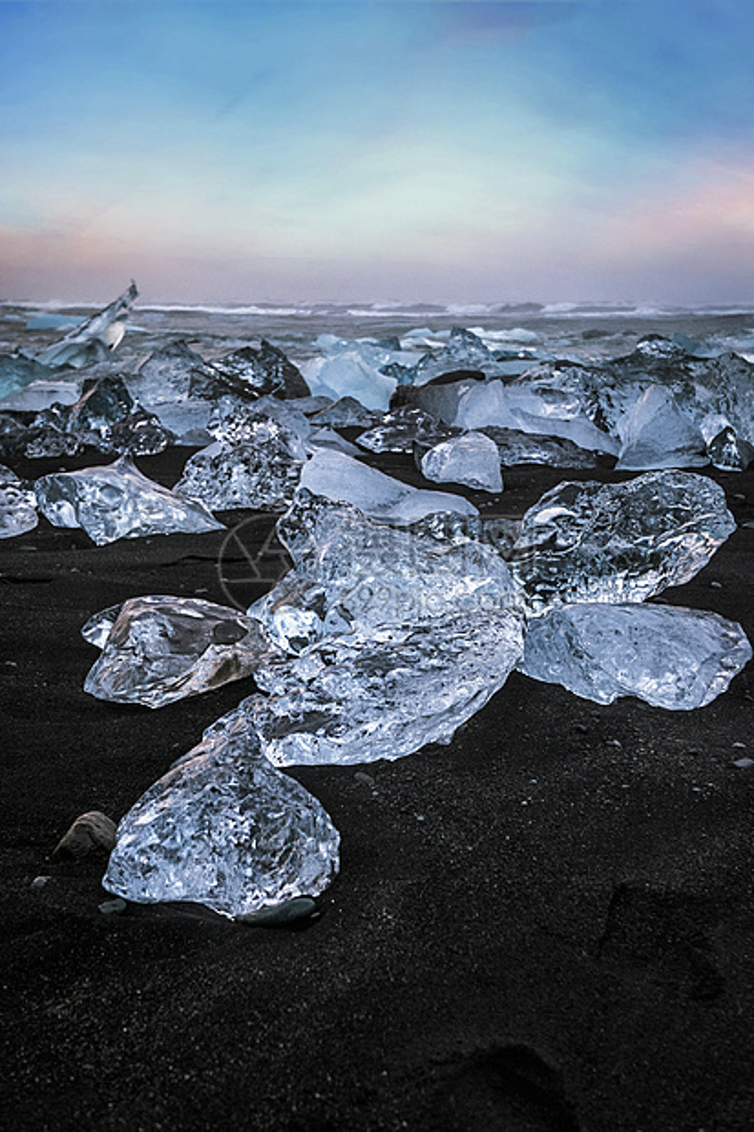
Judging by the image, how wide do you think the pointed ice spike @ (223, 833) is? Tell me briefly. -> Roughly 0.29 metres.
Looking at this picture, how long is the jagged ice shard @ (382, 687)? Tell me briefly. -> Best guess, 0.44 metres.
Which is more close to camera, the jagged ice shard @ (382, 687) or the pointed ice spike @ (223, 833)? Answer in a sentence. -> That would be the pointed ice spike.
